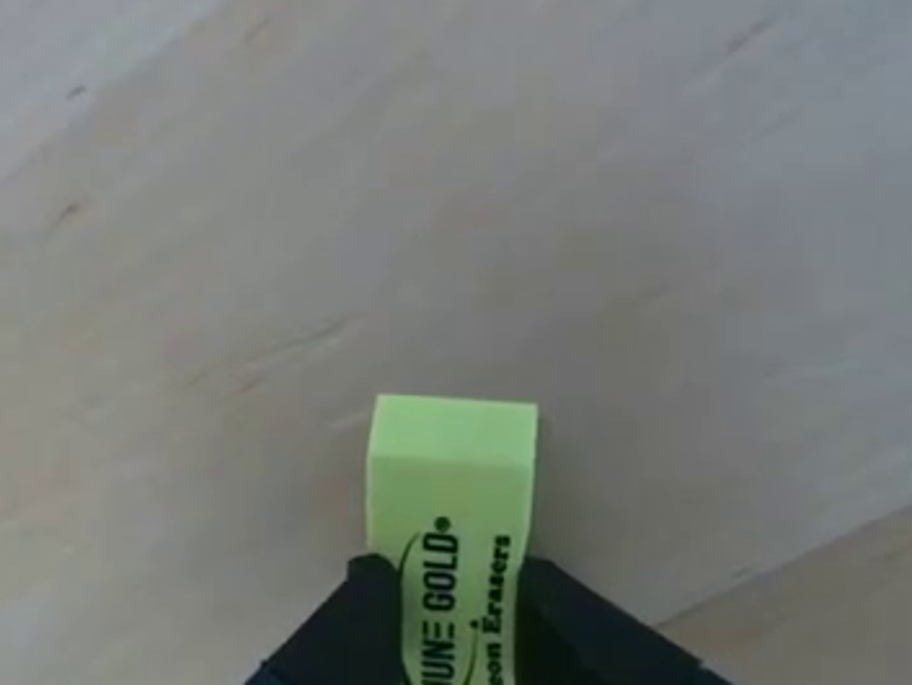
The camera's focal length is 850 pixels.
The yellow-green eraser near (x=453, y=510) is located 1.4 cm from the end effector's fingertips.
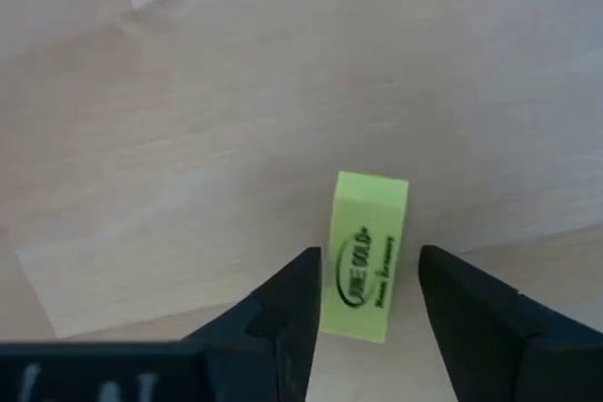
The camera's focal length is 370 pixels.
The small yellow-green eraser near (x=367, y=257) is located 0.8 cm from the end effector's fingertips.
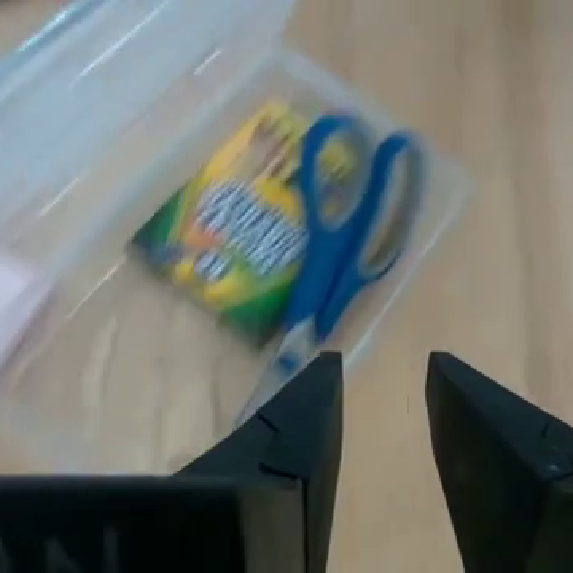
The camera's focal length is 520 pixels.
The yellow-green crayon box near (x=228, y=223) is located 14.9 cm from the end effector's fingertips.
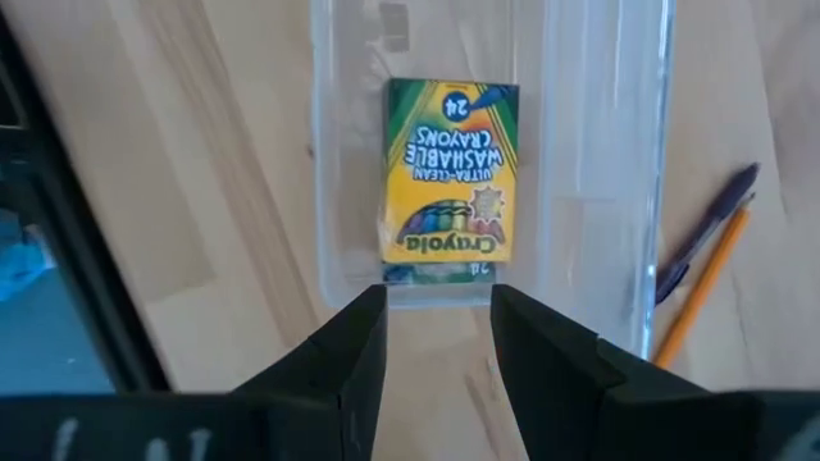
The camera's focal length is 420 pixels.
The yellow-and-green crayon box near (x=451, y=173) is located 12.8 cm from the end effector's fingertips.
